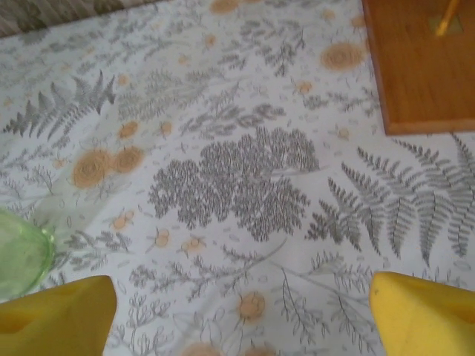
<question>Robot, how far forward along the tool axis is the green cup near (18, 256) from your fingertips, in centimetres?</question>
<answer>11.1 centimetres.</answer>
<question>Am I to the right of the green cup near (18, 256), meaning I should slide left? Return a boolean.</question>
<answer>True</answer>
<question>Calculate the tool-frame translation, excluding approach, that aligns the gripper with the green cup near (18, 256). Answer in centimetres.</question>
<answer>Left 17.5 centimetres, then down 8.1 centimetres.</answer>
